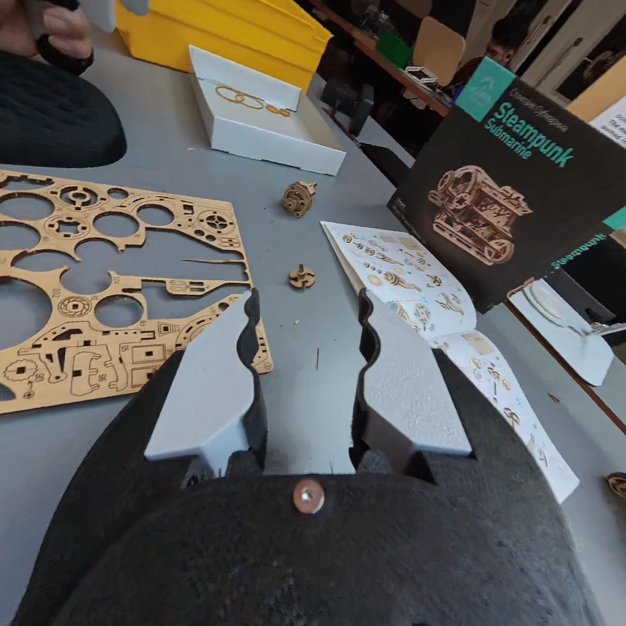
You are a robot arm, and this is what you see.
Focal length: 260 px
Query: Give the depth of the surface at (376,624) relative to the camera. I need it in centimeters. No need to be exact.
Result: 4 cm from the camera.
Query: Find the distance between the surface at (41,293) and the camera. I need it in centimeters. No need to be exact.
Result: I'd estimate 14 cm.
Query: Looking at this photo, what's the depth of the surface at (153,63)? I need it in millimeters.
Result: Maybe 347 mm.
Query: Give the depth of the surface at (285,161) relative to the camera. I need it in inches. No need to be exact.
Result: 13 in from the camera.
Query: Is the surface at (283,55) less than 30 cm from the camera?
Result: No
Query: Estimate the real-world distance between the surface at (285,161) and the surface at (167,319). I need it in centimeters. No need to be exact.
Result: I get 26 cm.
